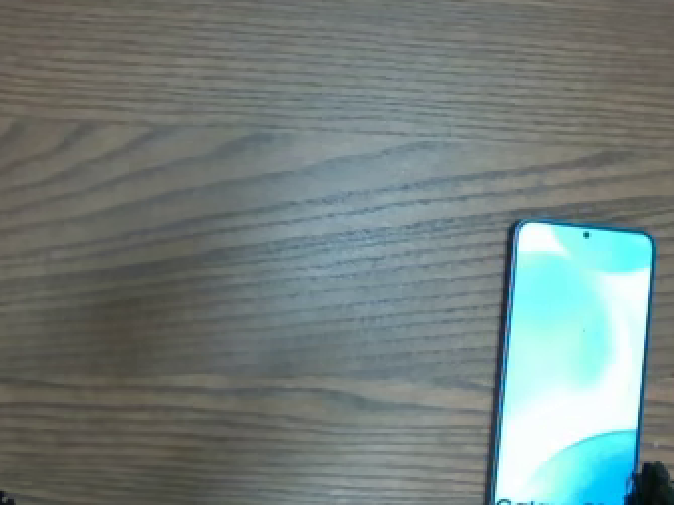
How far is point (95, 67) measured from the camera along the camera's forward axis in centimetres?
31.5

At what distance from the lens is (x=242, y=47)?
0.325 metres

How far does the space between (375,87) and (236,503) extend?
21.7 centimetres

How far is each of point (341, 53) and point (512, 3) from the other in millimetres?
94

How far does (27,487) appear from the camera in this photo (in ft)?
0.987

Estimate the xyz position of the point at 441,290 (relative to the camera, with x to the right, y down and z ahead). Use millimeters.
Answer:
(53, 20, 332)

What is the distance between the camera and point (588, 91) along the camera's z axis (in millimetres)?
347

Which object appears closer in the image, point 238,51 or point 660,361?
point 238,51

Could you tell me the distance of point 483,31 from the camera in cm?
34.1

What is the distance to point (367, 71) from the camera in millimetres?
332

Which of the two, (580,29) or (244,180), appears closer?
(244,180)

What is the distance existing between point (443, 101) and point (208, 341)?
169 millimetres

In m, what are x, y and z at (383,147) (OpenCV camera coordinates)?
(0.023, -0.052, 0.331)

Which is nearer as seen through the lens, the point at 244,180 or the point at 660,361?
the point at 244,180

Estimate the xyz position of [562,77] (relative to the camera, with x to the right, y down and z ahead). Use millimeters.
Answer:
(117, -91, 346)

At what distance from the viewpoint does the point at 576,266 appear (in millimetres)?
333

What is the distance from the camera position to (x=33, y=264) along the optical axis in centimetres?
30.6

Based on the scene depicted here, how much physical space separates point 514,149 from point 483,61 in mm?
48

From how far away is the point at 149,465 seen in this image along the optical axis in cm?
30.9

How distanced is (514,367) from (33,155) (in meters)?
0.256

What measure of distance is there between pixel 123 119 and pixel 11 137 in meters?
0.053
